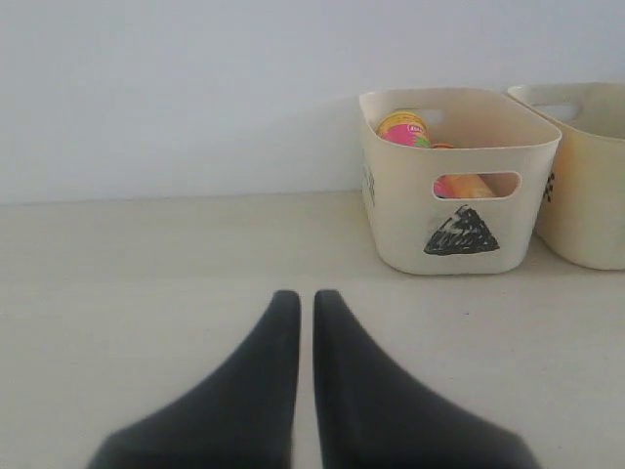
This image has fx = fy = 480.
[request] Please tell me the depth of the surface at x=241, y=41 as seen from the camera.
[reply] 588 mm
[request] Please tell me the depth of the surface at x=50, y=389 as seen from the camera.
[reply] 377 mm
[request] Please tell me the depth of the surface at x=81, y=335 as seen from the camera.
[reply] 432 mm
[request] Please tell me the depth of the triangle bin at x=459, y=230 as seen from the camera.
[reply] 459 mm
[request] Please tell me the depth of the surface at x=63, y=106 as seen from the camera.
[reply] 614 mm
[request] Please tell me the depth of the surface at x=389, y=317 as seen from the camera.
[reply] 446 mm
